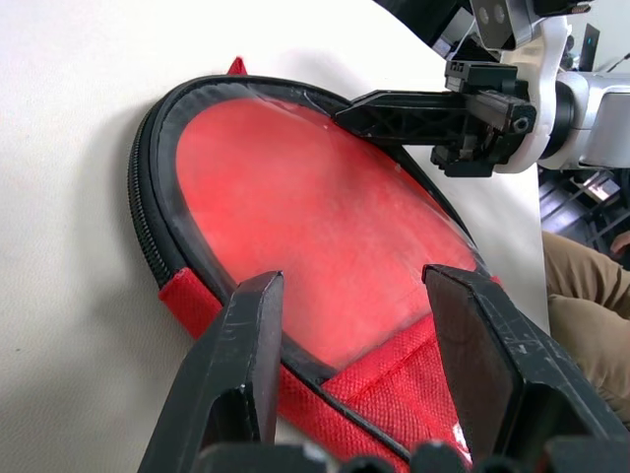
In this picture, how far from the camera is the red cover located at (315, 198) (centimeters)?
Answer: 19.0 cm.
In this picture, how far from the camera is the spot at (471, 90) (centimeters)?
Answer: 20.6 cm.
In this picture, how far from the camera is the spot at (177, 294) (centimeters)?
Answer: 11.2 cm.
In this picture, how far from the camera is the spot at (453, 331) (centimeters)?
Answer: 8.5 cm.
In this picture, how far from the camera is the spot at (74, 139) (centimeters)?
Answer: 14.2 cm.
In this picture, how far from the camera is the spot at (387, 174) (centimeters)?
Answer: 22.5 cm.
